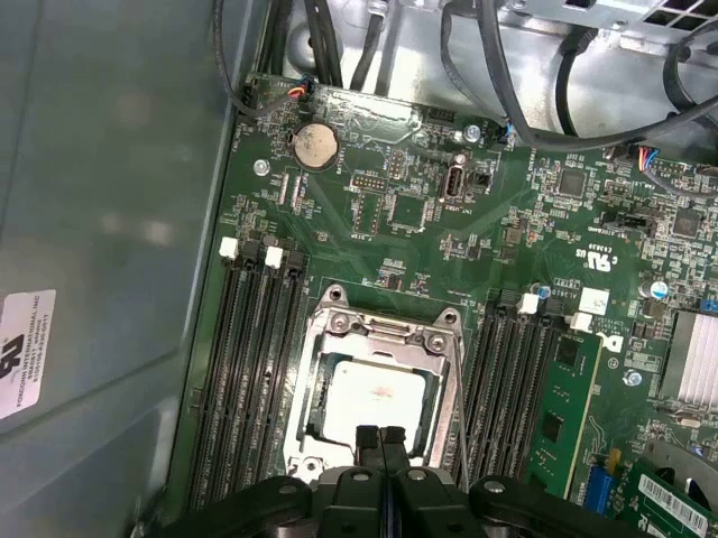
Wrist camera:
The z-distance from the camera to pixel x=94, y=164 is 117mm.
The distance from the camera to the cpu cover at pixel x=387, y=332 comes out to 208mm.
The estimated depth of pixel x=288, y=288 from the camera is 210mm.
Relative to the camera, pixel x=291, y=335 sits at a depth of 212mm.
